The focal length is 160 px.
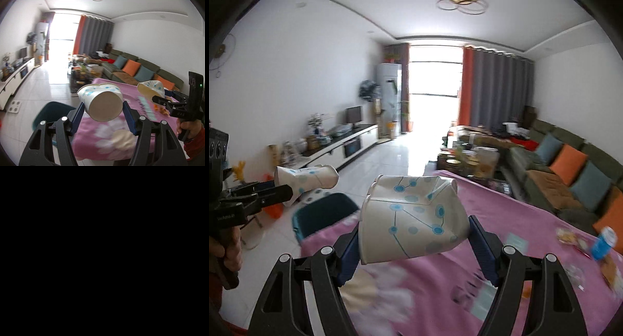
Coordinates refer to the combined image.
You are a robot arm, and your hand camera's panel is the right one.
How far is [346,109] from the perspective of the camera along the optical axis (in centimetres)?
235.2

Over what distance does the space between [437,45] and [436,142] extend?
242.2cm

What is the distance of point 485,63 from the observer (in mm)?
2581

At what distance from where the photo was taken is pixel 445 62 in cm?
301.0

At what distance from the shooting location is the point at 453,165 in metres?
1.09

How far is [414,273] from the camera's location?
21.3cm

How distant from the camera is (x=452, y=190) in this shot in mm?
110

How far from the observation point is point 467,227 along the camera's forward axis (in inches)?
3.66

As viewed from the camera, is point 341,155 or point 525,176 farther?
point 341,155

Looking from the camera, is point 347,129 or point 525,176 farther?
point 347,129

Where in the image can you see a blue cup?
(603, 243)

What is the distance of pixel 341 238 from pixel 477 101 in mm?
3756

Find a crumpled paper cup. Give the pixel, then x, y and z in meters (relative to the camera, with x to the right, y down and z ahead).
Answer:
[413,219], at (-0.003, 0.026, 0.099)

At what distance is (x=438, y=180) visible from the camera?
118 mm

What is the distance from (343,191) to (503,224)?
1635mm

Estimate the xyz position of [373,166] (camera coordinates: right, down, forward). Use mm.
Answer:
(-617, -185, 2187)

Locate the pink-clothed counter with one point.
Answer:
(506, 221)

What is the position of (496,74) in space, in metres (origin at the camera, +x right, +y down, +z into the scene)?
(1.748, -2.333, 2.640)

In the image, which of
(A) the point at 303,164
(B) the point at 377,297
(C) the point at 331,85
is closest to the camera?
(B) the point at 377,297

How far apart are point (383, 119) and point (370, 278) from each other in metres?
3.42
